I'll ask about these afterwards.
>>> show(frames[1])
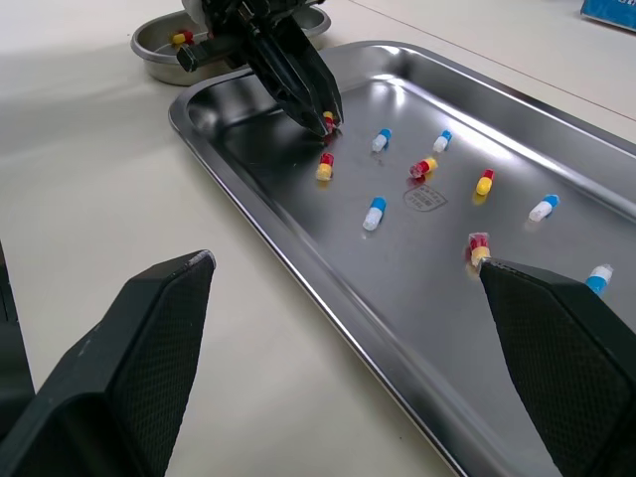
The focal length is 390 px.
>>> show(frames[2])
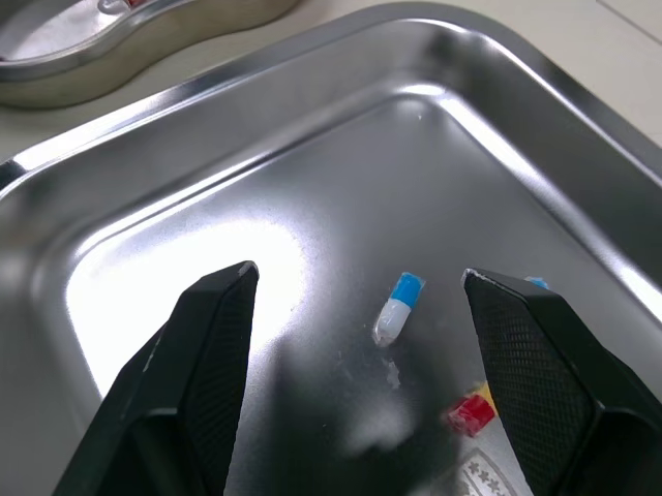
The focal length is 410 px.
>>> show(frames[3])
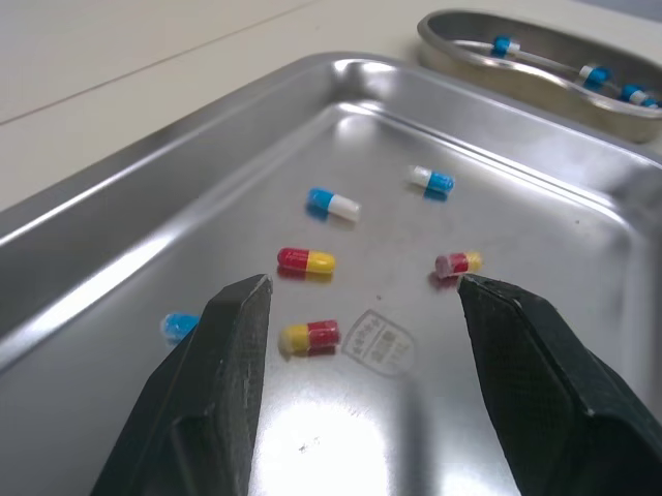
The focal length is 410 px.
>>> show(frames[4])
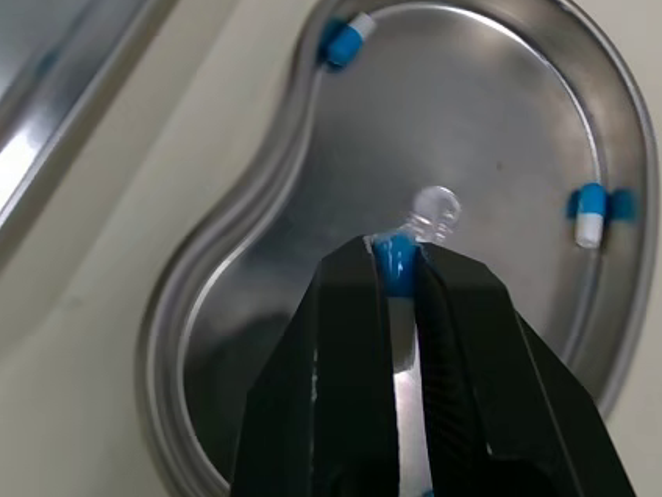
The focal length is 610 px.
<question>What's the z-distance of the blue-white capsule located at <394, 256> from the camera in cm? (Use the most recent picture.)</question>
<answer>approx. 9.9 cm</answer>
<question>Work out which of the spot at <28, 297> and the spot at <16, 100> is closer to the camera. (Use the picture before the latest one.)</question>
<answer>the spot at <28, 297></answer>
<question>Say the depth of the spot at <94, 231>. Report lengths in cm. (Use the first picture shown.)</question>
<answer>approx. 20.0 cm</answer>
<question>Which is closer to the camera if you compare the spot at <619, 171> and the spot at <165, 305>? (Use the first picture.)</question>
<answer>the spot at <165, 305></answer>
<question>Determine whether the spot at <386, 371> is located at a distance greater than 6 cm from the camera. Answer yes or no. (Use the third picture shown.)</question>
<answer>yes</answer>
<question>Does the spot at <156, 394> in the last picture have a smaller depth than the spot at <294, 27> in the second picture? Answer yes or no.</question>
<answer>yes</answer>
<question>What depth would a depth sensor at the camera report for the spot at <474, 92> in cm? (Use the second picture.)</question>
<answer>approx. 17.0 cm</answer>
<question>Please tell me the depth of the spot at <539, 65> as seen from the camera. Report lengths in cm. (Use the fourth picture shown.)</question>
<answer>approx. 21.0 cm</answer>
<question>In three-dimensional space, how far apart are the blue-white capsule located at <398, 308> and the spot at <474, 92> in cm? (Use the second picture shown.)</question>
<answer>approx. 10.4 cm</answer>
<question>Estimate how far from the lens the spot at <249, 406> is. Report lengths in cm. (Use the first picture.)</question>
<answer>approx. 14.2 cm</answer>
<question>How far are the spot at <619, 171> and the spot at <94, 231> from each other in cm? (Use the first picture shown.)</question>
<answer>approx. 29.9 cm</answer>
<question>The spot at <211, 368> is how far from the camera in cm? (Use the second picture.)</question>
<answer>approx. 6.5 cm</answer>
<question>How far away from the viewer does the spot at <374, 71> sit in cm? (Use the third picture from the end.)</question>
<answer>approx. 17.4 cm</answer>
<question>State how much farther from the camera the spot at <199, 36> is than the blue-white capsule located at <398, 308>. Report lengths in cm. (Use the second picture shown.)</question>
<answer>approx. 5.8 cm</answer>
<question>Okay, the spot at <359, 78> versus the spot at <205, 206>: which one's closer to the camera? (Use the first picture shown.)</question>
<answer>the spot at <205, 206></answer>
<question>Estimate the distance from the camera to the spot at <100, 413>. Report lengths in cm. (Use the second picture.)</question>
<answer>approx. 5.7 cm</answer>
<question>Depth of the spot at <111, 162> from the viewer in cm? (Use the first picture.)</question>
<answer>approx. 23.9 cm</answer>
